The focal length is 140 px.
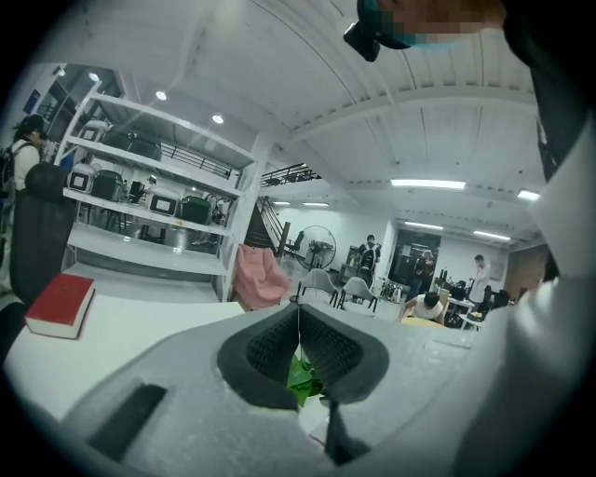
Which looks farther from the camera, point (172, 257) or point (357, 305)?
point (357, 305)

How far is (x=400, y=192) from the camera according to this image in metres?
3.046

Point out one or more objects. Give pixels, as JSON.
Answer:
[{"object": "green leaf", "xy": [304, 376]}]

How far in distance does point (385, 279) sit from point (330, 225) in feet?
8.775

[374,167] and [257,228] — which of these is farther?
[257,228]

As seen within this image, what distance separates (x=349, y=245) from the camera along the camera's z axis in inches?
178.60

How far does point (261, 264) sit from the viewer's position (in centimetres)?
208.5

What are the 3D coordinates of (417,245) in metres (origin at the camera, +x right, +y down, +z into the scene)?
(4.451, 0.433, 4.350)

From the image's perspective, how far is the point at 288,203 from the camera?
661.4 cm

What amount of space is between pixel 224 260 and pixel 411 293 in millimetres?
4683

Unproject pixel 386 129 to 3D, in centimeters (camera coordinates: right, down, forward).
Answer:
(126.4, -150.4, 157.1)

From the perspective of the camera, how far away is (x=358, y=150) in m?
2.272

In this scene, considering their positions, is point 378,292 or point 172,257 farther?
point 378,292

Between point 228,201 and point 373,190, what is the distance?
130.58 inches

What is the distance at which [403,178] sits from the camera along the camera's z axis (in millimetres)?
1965

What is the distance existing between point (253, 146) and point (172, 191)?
1415 millimetres

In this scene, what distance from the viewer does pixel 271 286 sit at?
1.834 metres

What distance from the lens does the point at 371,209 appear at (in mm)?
4279
